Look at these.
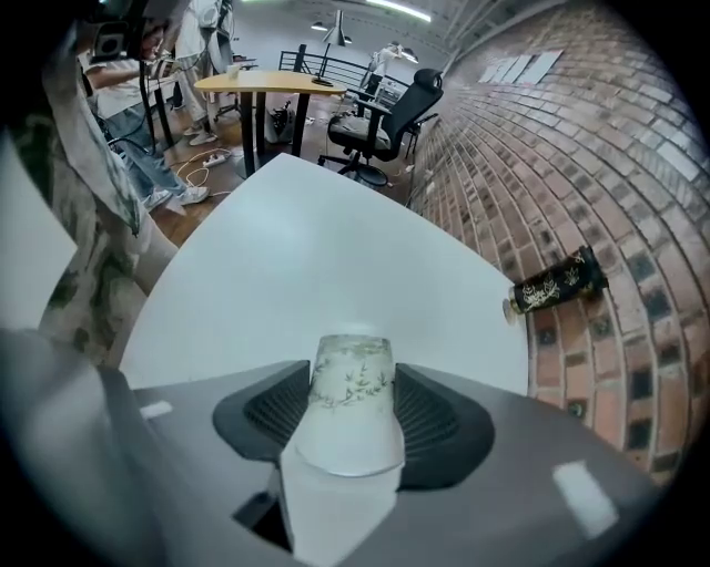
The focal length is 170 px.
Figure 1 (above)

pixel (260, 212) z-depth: 17.5 cm.
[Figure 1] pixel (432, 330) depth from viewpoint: 19.3 cm.
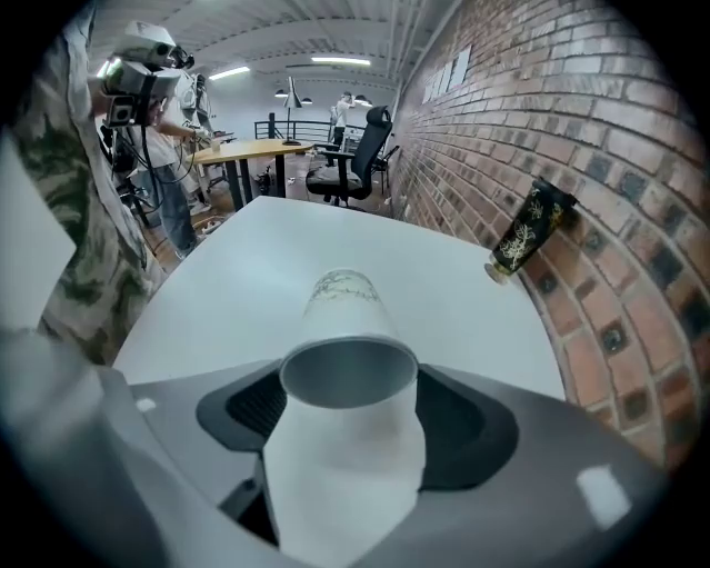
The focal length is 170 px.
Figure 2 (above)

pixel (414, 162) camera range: 138.5 cm.
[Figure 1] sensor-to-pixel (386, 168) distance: 179.4 cm.
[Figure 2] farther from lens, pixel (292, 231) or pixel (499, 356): Pixel (292, 231).
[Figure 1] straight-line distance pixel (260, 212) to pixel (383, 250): 16.0 cm.
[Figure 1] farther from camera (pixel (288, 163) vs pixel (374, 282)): Pixel (288, 163).
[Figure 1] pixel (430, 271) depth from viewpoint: 22.8 cm.
